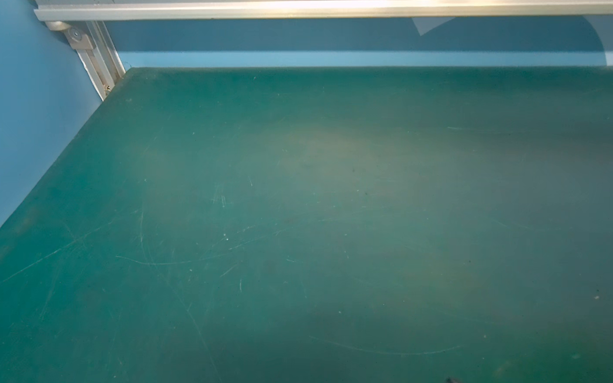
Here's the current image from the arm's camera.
Comparing the spot at pixel column 408, row 229 with the spot at pixel column 490, row 18, the nearer to the camera is the spot at pixel column 408, row 229.
From the camera's viewpoint, the farther of the spot at pixel column 357, row 71 and the spot at pixel column 292, row 362 is the spot at pixel column 357, row 71.
The spot at pixel column 171, row 232 appears at a camera distance of 21.2 cm.
